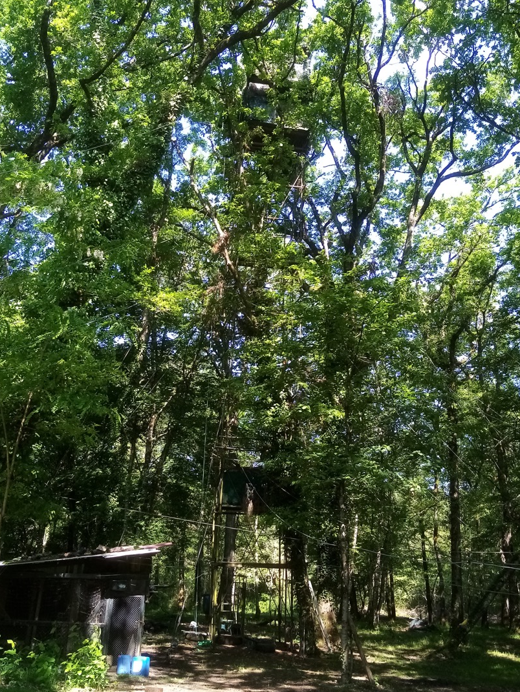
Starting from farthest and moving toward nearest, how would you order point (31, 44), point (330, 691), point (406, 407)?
point (31, 44)
point (406, 407)
point (330, 691)

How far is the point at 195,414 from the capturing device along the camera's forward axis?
18.9m

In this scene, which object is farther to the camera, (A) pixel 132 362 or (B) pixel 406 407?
(A) pixel 132 362

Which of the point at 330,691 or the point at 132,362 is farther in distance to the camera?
the point at 132,362

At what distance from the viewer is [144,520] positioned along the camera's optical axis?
17478mm

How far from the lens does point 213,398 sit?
58.2ft

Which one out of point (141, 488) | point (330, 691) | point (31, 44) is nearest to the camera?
point (330, 691)

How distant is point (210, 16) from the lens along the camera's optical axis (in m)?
13.6

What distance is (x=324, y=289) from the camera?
11.9 metres

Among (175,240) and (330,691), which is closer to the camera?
(330,691)

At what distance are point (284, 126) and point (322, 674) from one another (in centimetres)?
1455

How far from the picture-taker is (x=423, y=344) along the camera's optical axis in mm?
14862

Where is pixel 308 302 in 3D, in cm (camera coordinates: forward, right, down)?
(1238, 105, -95)

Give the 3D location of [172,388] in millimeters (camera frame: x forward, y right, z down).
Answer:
(18896, -2965, 1442)

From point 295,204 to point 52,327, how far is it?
11.2 meters

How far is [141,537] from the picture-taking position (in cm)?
1679

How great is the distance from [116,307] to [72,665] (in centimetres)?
670

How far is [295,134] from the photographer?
1715cm

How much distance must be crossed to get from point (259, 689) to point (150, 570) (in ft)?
11.6

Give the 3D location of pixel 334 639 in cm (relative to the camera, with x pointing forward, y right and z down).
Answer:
(1559, 204, 813)

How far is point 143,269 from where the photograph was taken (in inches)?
610

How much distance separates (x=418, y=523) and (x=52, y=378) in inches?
712

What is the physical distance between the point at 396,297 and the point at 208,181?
33.7 ft
